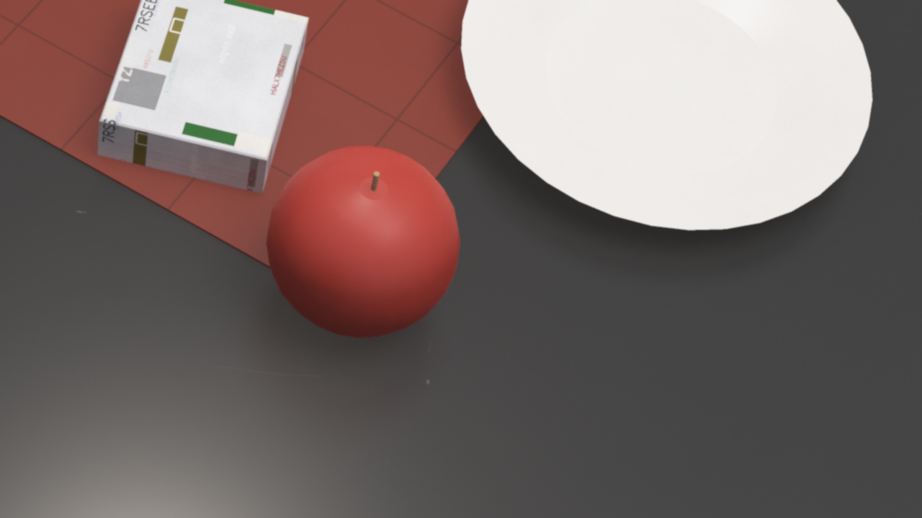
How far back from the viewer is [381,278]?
1089mm

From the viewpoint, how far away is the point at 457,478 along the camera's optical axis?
1.11m

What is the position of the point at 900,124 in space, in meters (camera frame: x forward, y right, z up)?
(1.259, 0.208, 0.064)

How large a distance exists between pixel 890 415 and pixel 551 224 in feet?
0.57

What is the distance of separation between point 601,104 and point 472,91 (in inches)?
2.56

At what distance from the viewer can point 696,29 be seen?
1.27 meters

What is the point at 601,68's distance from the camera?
124.5cm

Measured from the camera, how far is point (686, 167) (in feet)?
4.00

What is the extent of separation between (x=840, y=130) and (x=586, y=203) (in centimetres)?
13.4

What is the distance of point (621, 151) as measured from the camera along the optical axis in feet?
4.00

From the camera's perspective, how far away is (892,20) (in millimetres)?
1297

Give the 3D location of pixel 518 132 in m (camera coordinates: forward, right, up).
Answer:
(1.201, 0.026, 0.057)

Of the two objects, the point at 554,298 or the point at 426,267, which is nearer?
the point at 426,267

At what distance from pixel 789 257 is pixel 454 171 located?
0.16 meters

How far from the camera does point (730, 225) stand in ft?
3.88

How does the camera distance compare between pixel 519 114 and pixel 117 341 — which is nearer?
pixel 117 341
